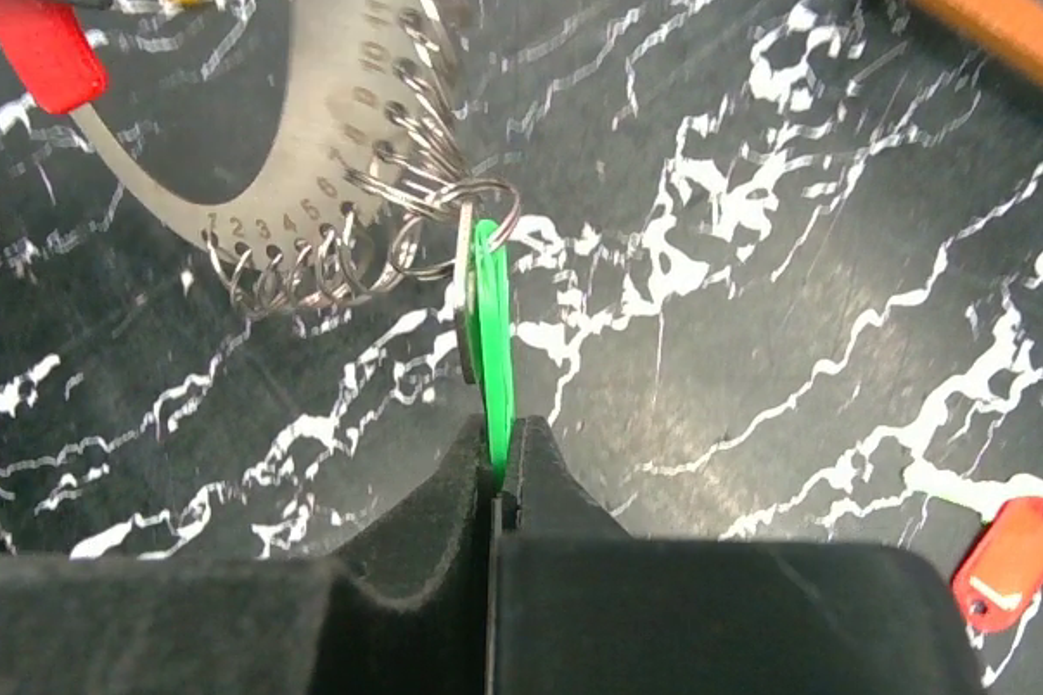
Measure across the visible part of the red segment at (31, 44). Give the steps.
Physical size ~ 1.5 cm
Edge pixels: (7, 58), (77, 21)
Size in pixels = sqrt((77 - 7)**2 + (58 - 21)**2) = 79 px
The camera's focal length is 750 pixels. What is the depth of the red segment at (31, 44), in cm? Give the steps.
Depth = focal length * physical size / size in pixels = 750 * 1.5 / 79 = 14.2 cm
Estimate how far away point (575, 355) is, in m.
0.26
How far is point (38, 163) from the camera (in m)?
0.28
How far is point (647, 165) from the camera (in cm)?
27.3
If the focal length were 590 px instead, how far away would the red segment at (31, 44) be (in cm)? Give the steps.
Depth = focal length * physical size / size in pixels = 590 * 1.5 / 79 = 11.2 cm
